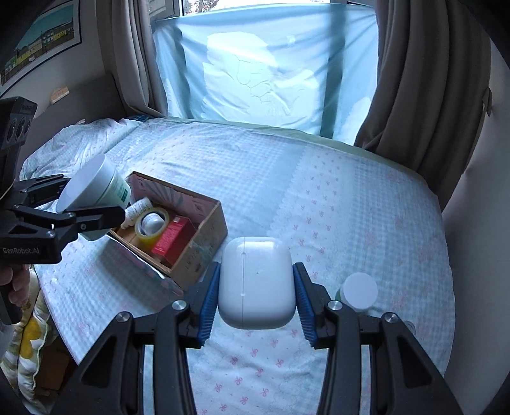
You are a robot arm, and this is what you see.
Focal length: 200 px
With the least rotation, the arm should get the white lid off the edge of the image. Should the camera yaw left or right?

left

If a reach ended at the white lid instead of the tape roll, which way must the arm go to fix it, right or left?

left

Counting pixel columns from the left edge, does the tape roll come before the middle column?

yes

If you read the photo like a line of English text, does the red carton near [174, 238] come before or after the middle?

before

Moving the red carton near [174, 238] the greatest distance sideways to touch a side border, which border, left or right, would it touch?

right

